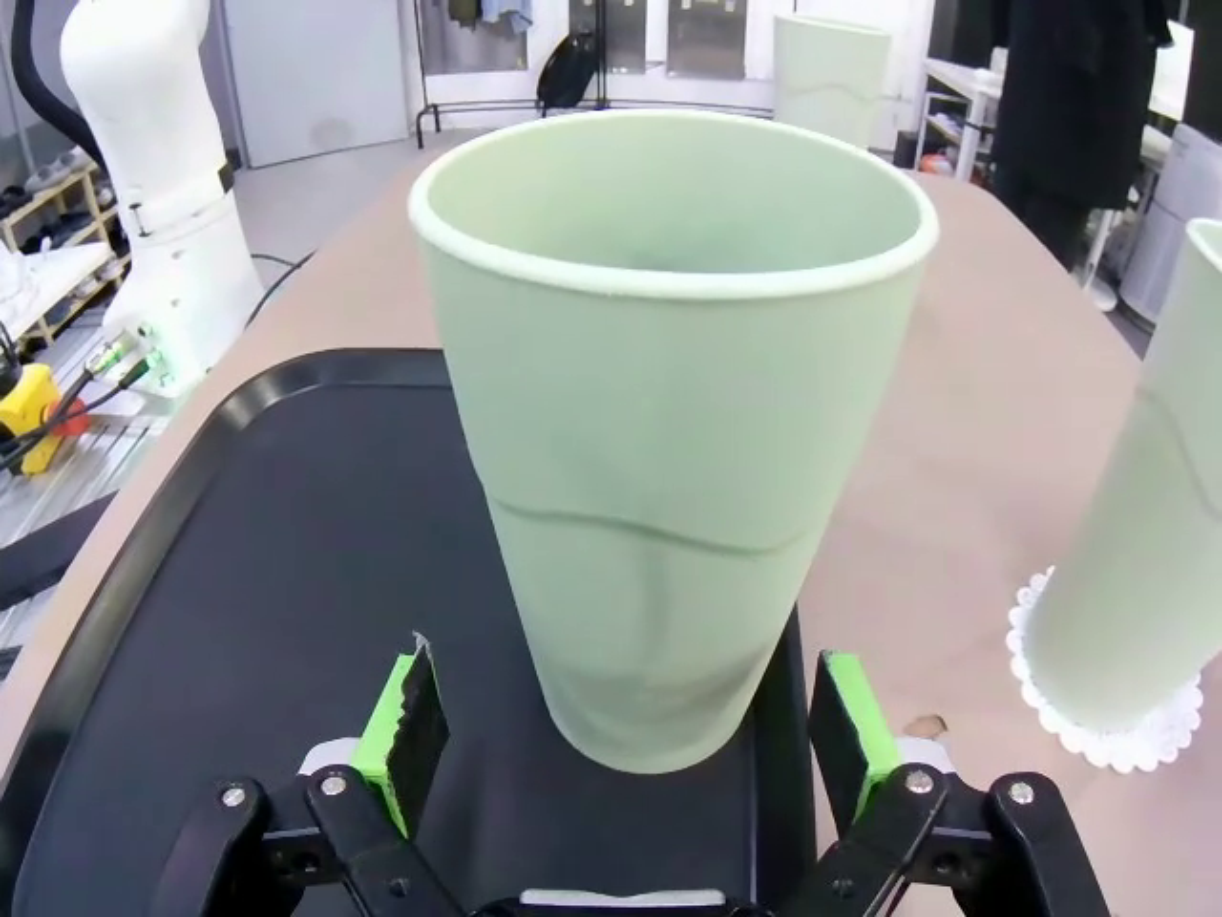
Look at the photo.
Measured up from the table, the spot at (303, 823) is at 0.101m.
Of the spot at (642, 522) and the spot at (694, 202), the spot at (694, 202) is higher.
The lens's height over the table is 0.197m.
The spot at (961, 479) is 0.000m above the table.
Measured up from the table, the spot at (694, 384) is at 0.147m.
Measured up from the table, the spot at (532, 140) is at 0.159m.
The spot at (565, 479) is 0.125m above the table.
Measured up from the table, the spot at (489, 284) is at 0.157m.
